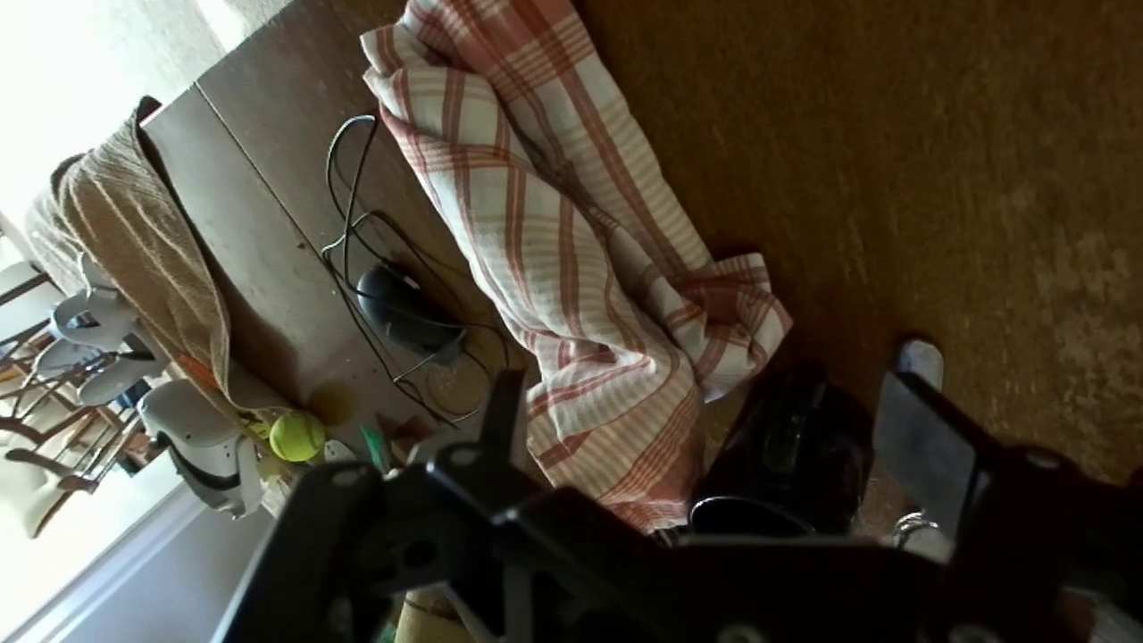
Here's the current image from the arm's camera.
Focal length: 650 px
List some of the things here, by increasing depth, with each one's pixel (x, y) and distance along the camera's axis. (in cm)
1. black mug: [796, 460], 31.9 cm
2. red striped cloth: [507, 114], 36.2 cm
3. black computer mouse: [393, 304], 52.9 cm
4. brown towel: [108, 203], 74.1 cm
5. yellow tennis ball: [295, 437], 82.1 cm

